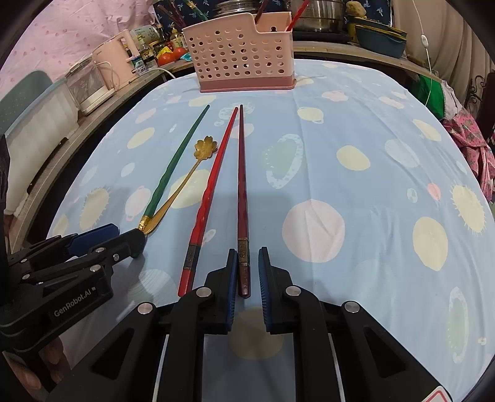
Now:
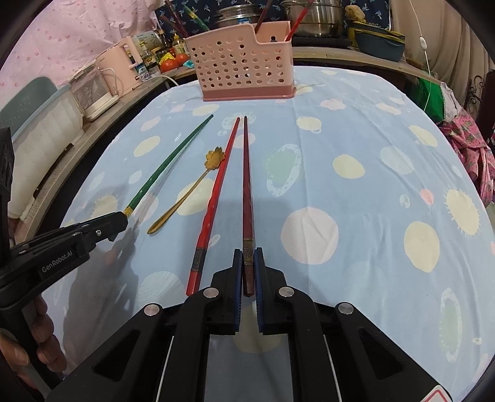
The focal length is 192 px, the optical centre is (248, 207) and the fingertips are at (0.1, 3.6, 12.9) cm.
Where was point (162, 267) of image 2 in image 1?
[153, 264]
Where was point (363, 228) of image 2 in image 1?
[370, 222]
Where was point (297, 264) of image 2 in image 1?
[300, 262]
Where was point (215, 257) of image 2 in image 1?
[210, 254]
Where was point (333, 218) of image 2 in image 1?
[338, 212]
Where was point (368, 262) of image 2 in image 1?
[376, 259]
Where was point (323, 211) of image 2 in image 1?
[327, 203]
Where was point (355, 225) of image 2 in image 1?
[362, 219]
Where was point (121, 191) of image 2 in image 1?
[113, 184]
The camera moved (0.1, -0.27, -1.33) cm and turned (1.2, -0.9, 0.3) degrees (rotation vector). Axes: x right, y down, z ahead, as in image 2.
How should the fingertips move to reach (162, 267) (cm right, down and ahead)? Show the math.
Same point in image 1: (153, 264)
Lens distortion: too large to triangulate
Depth by eye ≈ 14.8 cm
Right of the camera ≈ -7.4 cm
Down from the camera ≈ 5.1 cm
From the fingertips = (right, down, depth) - fingertips = (-7.4, 5.1, 14.8) - (0.1, 3.6, 12.9) = (-7.5, 1.5, 1.9) cm
Between the fingers? no
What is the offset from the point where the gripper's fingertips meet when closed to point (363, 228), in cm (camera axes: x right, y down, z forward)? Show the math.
Same point in image 1: (370, 222)
Lens distortion: too large to triangulate
Depth by eye ≈ 13.4 cm
Right of the camera ≈ 9.2 cm
Down from the camera ≈ 1.6 cm
From the fingertips = (right, down, depth) - fingertips = (9.2, 1.6, 13.4) - (0.1, 3.6, 12.9) = (9.1, -2.0, 0.5) cm
Between the fingers? no
